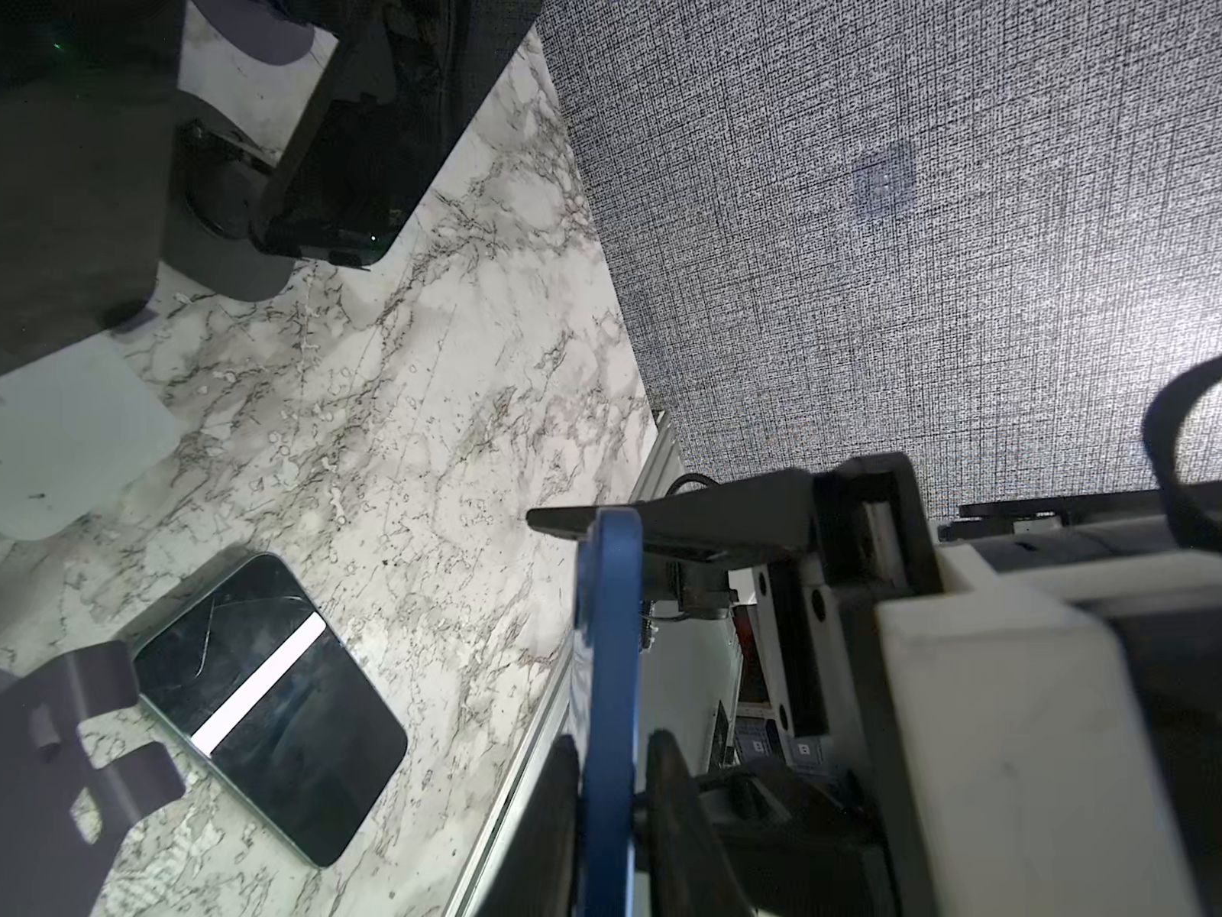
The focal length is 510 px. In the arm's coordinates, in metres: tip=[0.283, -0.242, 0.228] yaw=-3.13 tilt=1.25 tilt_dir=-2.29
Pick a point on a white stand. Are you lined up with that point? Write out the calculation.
White stand: at (38, 445)
Where the gripper would land, going straight down: (128, 721)
Offset right in the picture ≈ -0.029 m
Offset up in the picture ≈ 0.086 m
Picture right, in the arm's axes = (cos(yaw), sin(yaw)) = (cos(-3.13), sin(-3.13)) = (-1.000, -0.012)
Picture up, in the arm's axes = (-sin(yaw), cos(yaw)) = (0.012, -1.000)
Move = offset right × picture right + offset up × picture up = -0.029 × (-1.000, -0.012) + 0.086 × (0.012, -1.000) = (0.030, -0.086) m
Target = tip + move = (0.283, -0.242) + (0.030, -0.086) = (0.313, -0.328) m
Distance to move = √(0.030² + (-0.086)²) = 0.091 m
Lined up (within 0.02 m)? 0.091 ≥ 0.02, so no
